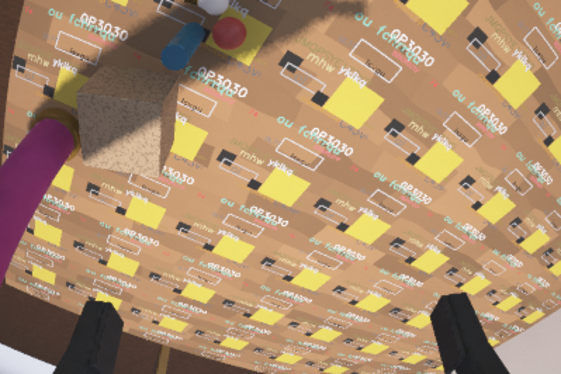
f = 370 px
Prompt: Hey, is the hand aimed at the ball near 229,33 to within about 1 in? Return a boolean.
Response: False

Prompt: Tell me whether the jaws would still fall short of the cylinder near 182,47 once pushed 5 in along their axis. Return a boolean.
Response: True

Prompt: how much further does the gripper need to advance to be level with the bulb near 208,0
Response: About 14.3 in.

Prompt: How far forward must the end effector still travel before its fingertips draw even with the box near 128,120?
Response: About 12.1 in.

